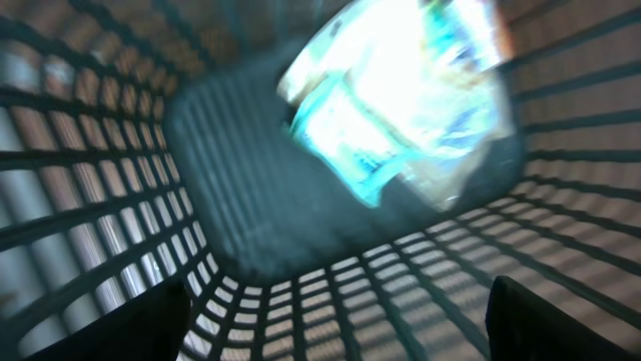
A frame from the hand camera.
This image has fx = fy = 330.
point (276,127) range from camera (centimeters)	34.3
depth reading for point (400,75) (centimeters)	32.2
camera-to-point (253,89) distance (centimeters)	33.5
distance camera to point (528,173) (centimeters)	35.5
